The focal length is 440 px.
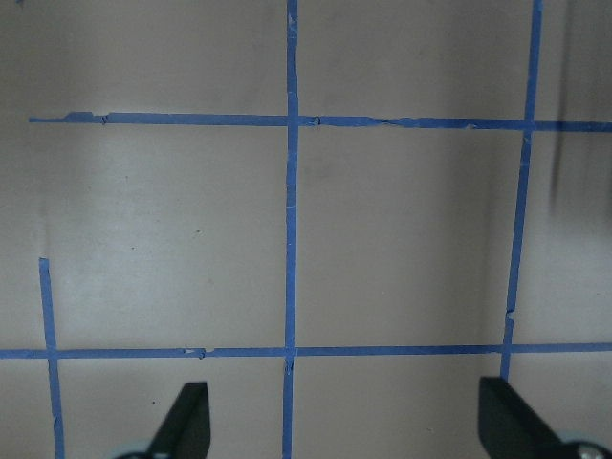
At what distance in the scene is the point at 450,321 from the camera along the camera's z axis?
478 millimetres

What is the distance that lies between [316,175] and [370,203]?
6.2 cm

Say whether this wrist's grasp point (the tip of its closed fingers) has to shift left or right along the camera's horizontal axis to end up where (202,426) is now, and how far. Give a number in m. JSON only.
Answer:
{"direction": "left", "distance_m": 0.044}

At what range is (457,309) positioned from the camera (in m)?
0.477

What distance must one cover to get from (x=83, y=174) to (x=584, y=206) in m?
0.510

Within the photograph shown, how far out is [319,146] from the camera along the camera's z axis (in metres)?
0.441

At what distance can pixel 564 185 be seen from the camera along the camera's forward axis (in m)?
0.461

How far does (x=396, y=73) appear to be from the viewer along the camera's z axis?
1.424ft

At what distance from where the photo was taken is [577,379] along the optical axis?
0.498m

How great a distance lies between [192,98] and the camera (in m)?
0.427

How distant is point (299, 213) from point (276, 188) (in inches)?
1.34

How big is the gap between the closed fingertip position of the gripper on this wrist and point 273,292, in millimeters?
305

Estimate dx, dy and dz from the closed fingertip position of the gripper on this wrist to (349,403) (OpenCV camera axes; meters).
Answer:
(0.034, 0.132, 0.326)

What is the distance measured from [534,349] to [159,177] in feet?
1.438

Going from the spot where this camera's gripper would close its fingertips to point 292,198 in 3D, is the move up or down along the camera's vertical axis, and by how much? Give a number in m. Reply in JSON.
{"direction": "up", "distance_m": 0.089}

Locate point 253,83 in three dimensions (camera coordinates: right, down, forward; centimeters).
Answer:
(-5.2, -14.0, 42.8)

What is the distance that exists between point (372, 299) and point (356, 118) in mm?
188

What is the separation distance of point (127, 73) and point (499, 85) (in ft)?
1.186

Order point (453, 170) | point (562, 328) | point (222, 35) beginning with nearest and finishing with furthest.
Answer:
point (222, 35) < point (453, 170) < point (562, 328)

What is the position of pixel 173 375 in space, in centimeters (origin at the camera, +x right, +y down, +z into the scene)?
(-14.2, 15.4, 47.0)

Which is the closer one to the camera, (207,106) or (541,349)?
(207,106)

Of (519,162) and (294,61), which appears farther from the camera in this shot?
(519,162)

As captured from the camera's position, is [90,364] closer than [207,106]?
No

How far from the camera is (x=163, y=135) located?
1.412 feet

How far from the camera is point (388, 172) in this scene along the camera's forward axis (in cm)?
44.9

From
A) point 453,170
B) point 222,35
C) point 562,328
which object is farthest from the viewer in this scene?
point 562,328

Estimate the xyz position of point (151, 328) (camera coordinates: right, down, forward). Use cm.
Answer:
(-16.2, 10.2, 46.0)
